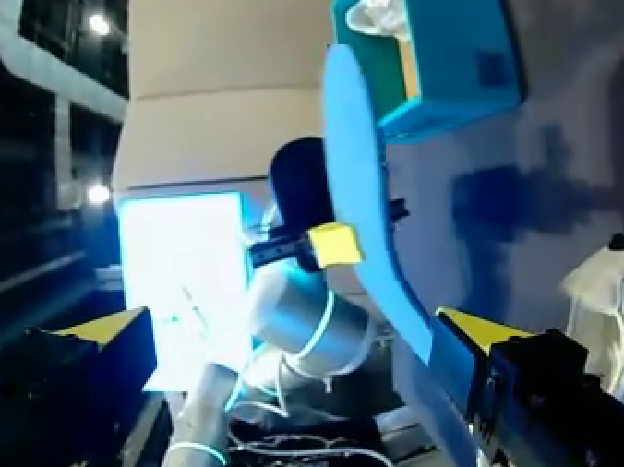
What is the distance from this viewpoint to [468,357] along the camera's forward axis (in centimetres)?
9.1

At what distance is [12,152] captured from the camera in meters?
3.736

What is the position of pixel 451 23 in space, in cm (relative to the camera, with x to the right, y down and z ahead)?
(16.2, -23.2, 37.3)

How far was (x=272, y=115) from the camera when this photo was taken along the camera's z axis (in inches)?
83.96

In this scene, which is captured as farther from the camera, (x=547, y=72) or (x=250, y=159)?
(x=250, y=159)

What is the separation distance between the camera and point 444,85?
37.8 centimetres

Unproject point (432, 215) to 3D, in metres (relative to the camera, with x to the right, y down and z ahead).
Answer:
(0.230, -0.031, 0.716)

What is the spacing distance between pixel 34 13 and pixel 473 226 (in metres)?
5.710

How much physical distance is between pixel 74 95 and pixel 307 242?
611.9 centimetres

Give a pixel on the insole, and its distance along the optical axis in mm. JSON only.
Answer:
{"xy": [370, 215], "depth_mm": 203}

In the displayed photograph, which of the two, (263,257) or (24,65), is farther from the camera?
(24,65)

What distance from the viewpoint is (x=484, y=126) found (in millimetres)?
493

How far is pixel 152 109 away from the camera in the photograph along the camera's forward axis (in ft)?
6.885

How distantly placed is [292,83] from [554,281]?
6.965 feet

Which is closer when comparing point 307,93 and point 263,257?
point 263,257

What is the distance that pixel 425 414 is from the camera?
0.804 metres

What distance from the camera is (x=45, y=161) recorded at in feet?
14.473

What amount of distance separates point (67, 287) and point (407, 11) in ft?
19.830
